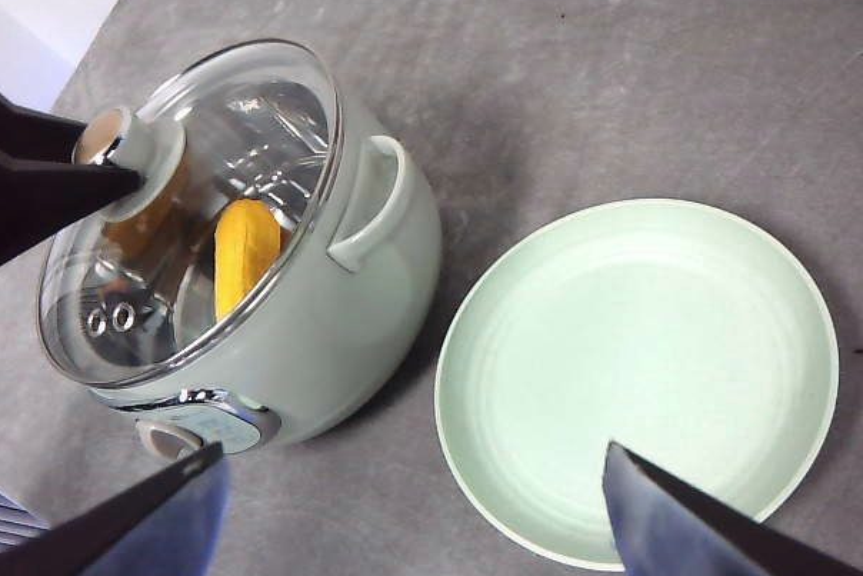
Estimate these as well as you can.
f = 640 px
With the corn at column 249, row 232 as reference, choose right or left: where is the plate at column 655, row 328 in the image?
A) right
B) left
A) right
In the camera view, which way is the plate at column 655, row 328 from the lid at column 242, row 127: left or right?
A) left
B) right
B) right
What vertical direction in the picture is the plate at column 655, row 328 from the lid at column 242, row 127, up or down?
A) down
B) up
A) down
